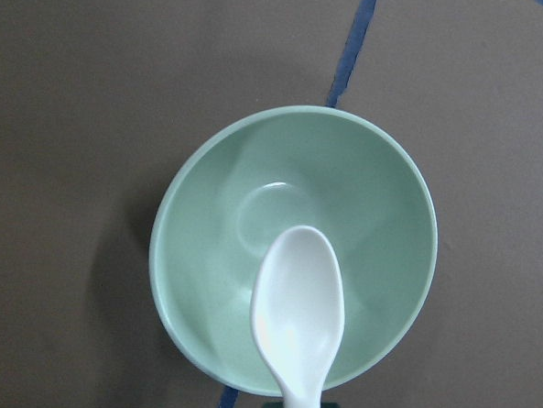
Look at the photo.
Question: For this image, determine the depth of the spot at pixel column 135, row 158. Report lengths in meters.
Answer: 0.226 meters

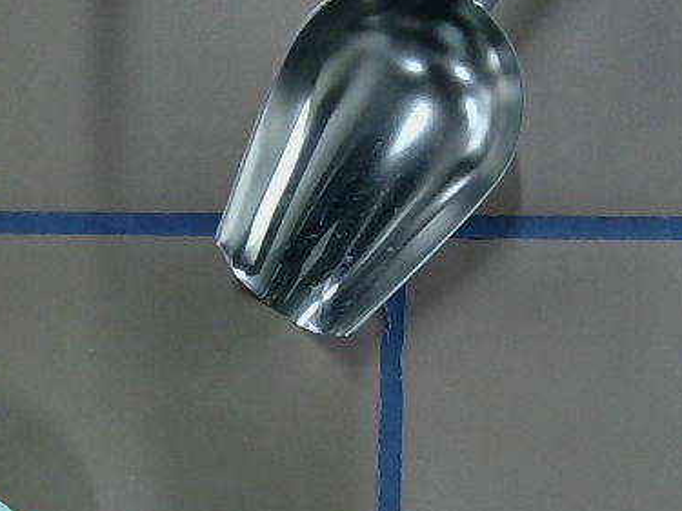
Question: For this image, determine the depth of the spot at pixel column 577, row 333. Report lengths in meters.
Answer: 0.349 meters

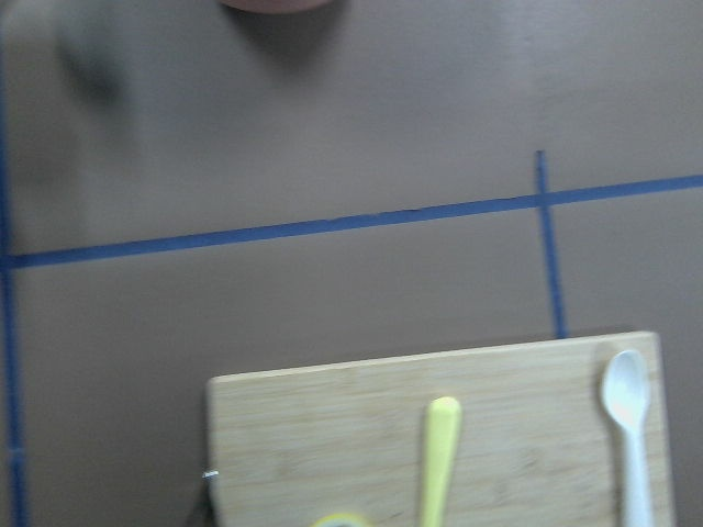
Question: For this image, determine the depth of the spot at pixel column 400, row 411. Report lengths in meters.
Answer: 0.363 meters

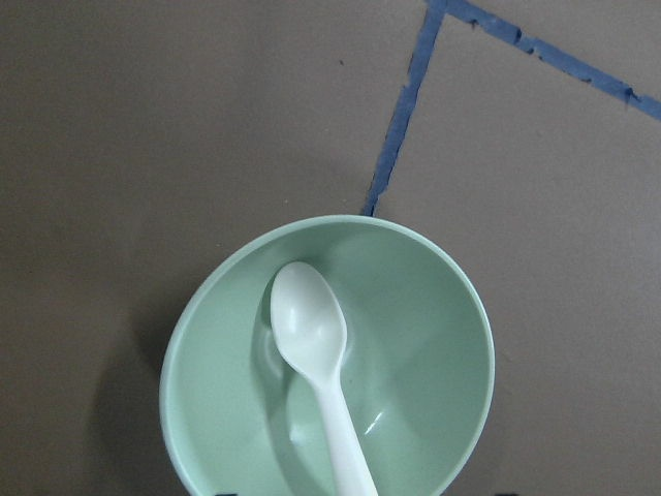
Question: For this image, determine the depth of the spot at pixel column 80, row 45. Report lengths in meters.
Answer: 0.203 meters

